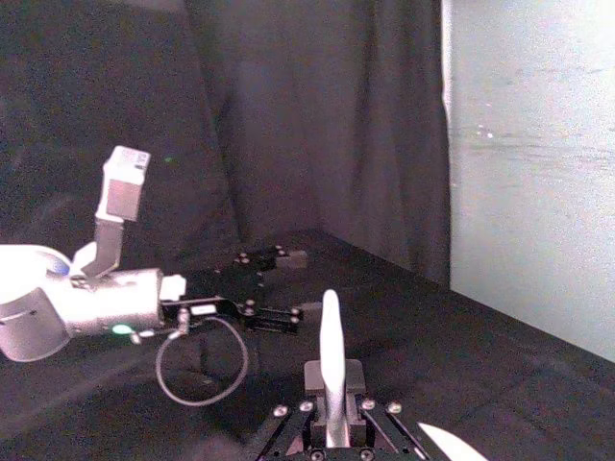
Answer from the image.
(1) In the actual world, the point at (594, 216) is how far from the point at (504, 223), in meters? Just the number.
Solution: 0.171
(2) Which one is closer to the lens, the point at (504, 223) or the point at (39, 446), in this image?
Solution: point at (39, 446)
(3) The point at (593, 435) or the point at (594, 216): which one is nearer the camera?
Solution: point at (593, 435)
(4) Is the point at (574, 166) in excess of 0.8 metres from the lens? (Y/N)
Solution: N
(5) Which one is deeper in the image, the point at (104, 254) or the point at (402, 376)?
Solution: point at (402, 376)
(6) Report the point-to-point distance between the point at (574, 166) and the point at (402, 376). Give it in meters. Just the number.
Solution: 0.507
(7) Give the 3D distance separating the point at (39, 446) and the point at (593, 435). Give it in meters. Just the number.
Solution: 0.500
